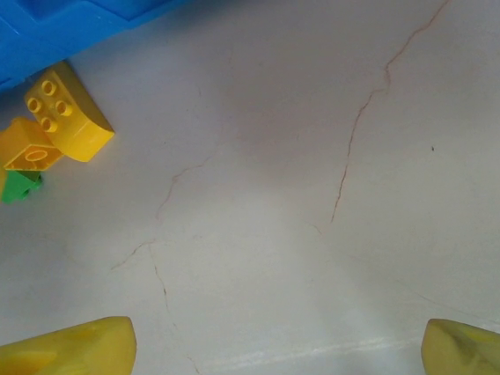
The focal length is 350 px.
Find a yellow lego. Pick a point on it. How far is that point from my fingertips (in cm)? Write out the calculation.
Where the fingertips would meet: at (279, 334), depth ≈ 9.4 cm
Yellow lego: at (60, 103), depth ≈ 21.5 cm
Forward = object depth - fingertip depth = 21.5 - 9.4 = 12.1 cm
Right of the fingertips ≈ -13.6 cm
Down from the fingertips ≈ -10.1 cm
Total distance = √(forward² + right² + down²) = √(12.1² + (-13.6)² + (-10.1)²) = 20.8 cm
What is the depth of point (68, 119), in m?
0.218
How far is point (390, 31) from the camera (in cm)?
18.0
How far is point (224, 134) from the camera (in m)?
0.210
